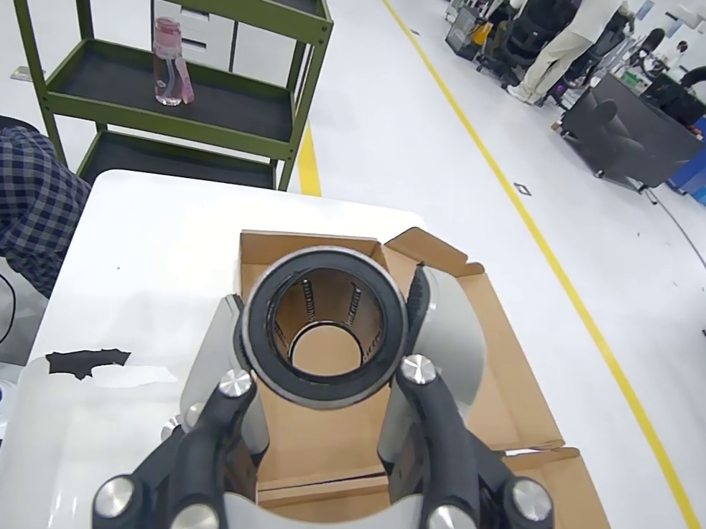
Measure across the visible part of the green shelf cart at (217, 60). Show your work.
True size ~ 65.6 cm
Opposite edges: (25, 50), (321, 66)
Size in pixels = sqrt((321 - 25)**2 + (66 - 50)**2) = 296 px
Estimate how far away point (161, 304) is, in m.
0.448
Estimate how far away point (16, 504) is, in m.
0.299
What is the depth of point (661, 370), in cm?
154.9
